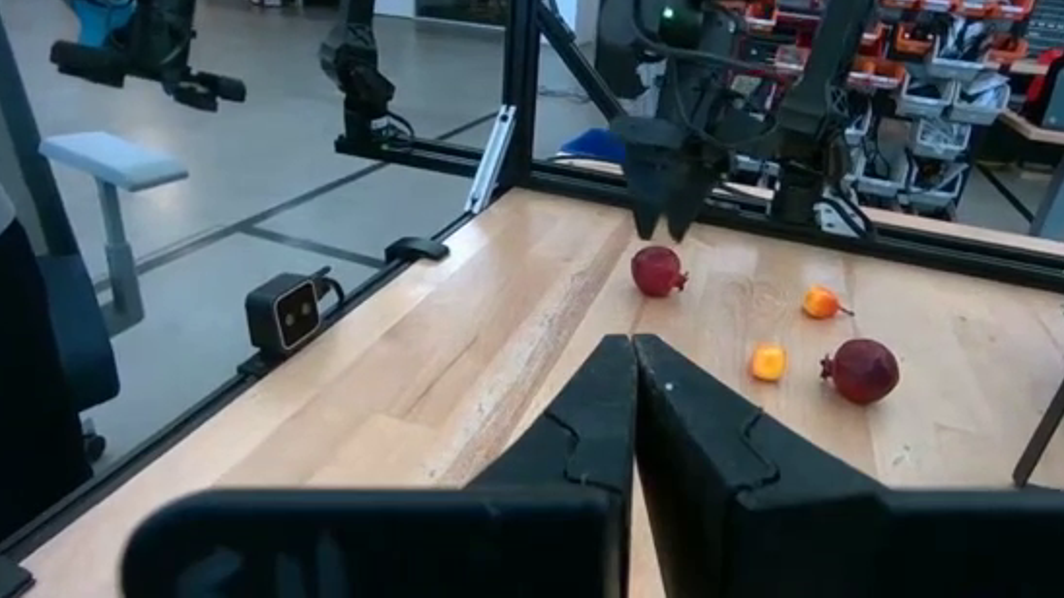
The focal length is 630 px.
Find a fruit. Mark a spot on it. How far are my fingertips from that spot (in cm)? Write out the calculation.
Where the fingertips would meet: pixel (627, 362), depth ≈ 10.9 cm
Fruit: pixel (863, 367), depth ≈ 47.0 cm
Ahead = object depth - fingertip depth = 47.0 - 10.9 = 36.1 cm
Right of the fingertips ≈ 21.2 cm
Down from the fingertips ≈ 6.6 cm
Total distance = sqrt(ahead^2 + right^2 + down^2) = sqrt(36.1^2 + 21.2^2 + 6.6^2) = 42.4 cm
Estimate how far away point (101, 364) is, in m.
0.92
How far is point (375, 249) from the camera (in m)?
2.49
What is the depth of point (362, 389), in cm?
44.7
